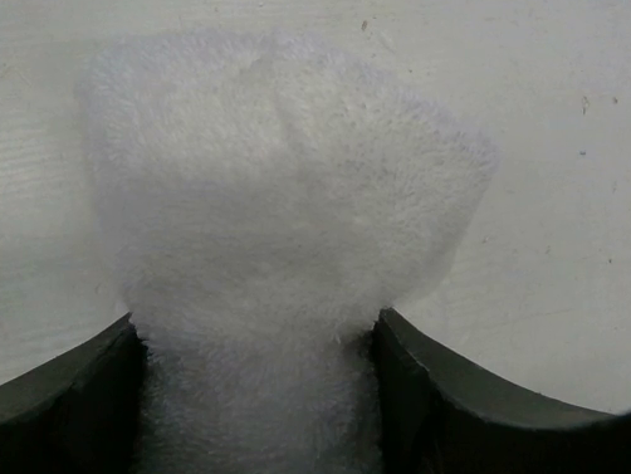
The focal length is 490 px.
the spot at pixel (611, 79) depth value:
20.9cm.
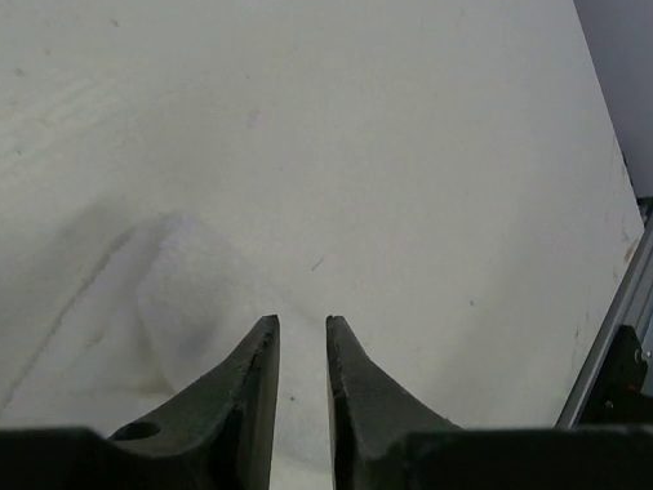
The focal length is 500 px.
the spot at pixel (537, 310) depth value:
41.6cm.
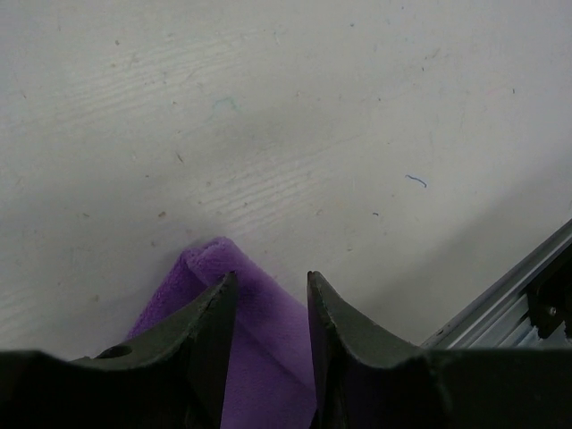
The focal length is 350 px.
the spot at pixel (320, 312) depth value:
9.8cm.
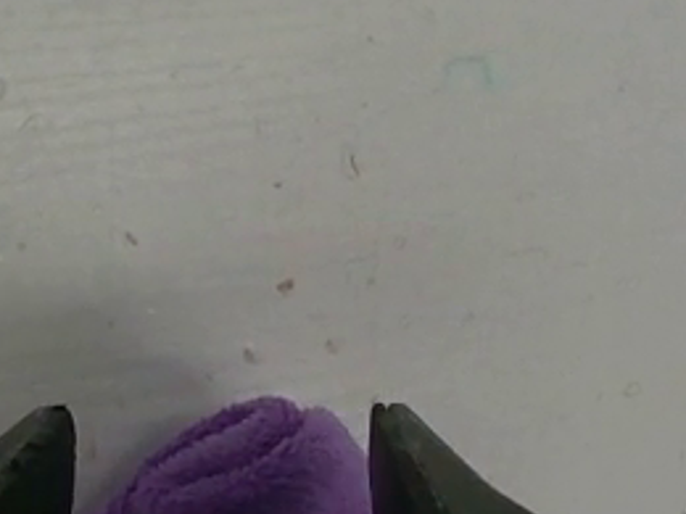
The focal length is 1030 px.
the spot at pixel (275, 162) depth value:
20.4cm.
